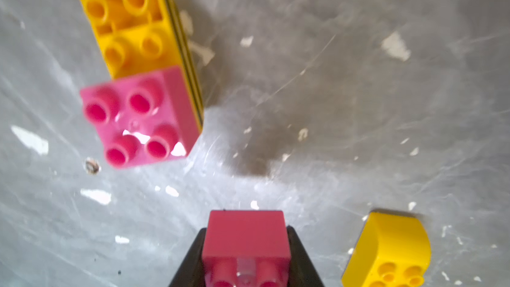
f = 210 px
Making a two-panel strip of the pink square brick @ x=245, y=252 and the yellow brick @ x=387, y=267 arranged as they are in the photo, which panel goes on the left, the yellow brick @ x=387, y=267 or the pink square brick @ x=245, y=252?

The pink square brick.

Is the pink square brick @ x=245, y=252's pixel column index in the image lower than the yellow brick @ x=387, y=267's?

Yes.

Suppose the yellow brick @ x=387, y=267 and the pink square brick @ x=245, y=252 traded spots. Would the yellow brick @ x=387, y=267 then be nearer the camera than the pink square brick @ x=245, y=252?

Yes.

